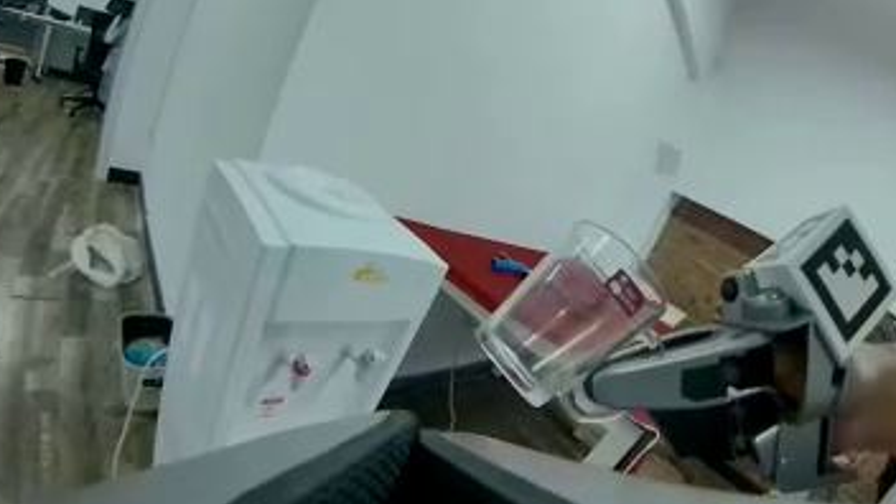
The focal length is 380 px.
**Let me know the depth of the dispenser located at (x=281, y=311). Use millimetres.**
Depth: 418 mm.

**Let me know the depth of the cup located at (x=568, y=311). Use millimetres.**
Depth: 219 mm.

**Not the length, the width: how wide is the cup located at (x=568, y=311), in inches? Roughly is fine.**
About 3 in.

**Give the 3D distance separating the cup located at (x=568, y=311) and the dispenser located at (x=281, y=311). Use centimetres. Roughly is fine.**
approx 31 cm

